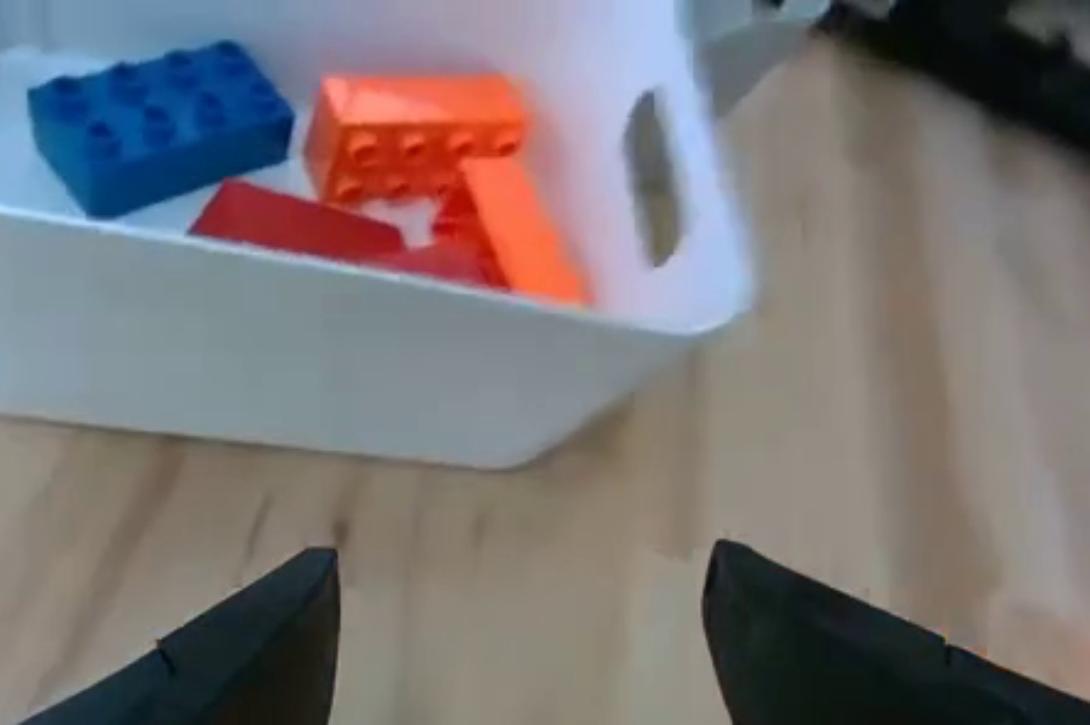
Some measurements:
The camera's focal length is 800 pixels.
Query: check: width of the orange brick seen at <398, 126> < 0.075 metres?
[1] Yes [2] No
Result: 1
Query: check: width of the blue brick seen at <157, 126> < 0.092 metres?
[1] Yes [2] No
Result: 1
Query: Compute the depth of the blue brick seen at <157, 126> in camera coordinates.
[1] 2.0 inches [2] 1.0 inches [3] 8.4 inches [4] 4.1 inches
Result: 3
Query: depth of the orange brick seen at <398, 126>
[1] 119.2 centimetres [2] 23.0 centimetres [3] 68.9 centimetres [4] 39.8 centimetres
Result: 2
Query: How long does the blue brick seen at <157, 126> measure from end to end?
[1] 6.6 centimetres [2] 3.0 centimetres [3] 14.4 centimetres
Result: 1
